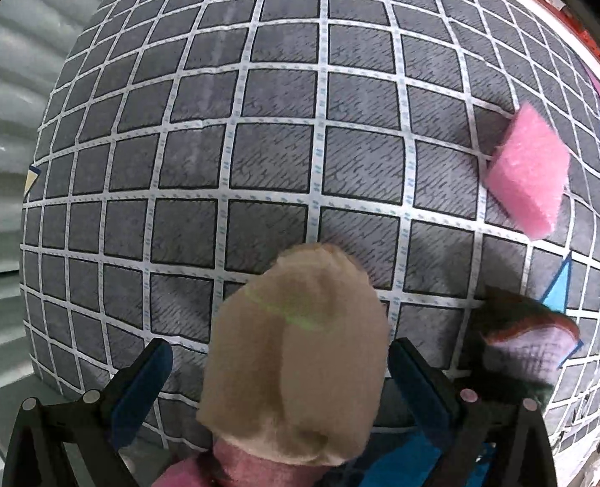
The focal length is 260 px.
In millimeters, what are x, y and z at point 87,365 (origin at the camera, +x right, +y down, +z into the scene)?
(-138, 77, 111)

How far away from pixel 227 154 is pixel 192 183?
0.021m

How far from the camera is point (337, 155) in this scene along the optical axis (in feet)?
0.356

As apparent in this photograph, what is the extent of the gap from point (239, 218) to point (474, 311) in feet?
0.388

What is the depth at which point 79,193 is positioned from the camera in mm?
119

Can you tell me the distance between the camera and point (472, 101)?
106 millimetres

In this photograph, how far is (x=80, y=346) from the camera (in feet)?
0.369

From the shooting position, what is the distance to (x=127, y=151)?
11.7 cm

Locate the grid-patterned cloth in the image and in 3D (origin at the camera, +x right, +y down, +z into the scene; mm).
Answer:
(244, 148), at (-25, -44, 112)

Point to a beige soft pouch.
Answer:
(294, 359)

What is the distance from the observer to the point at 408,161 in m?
0.106

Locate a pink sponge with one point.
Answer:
(528, 172)

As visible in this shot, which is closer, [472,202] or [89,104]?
[472,202]

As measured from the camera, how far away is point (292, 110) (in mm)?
112

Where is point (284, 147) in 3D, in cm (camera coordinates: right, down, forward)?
(-0.6, -4.3, 11.0)

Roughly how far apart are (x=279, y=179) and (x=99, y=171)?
0.370 ft

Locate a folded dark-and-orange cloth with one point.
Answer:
(526,338)

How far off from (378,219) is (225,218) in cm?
6.6

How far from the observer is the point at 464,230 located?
0.336ft
